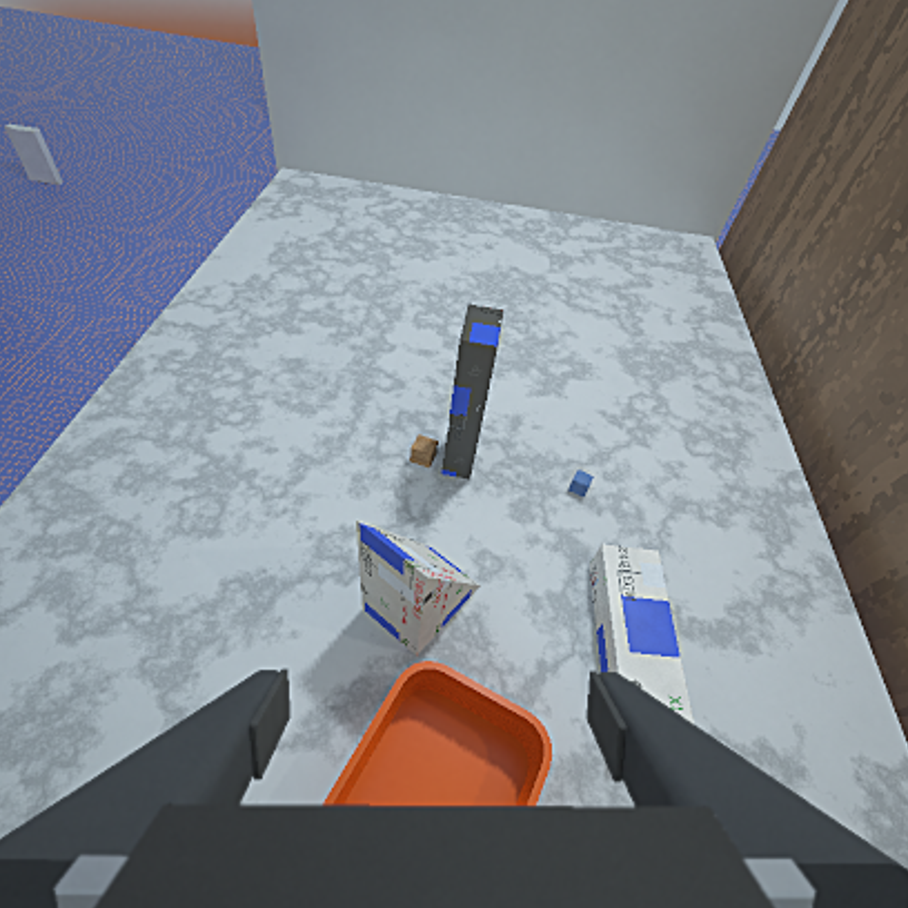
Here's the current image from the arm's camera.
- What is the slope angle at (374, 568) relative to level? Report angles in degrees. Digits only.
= 90
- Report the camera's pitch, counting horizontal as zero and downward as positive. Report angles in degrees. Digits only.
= 47
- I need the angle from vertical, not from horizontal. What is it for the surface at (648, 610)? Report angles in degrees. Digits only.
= 90
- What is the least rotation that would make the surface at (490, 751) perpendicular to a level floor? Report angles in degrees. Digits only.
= 90
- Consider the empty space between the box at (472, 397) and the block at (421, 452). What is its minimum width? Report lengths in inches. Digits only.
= 0.4
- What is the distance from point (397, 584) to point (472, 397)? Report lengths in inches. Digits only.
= 8.6
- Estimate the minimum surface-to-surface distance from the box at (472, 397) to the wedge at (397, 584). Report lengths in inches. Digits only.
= 4.1
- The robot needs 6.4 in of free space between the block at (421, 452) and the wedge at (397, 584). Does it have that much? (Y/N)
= N
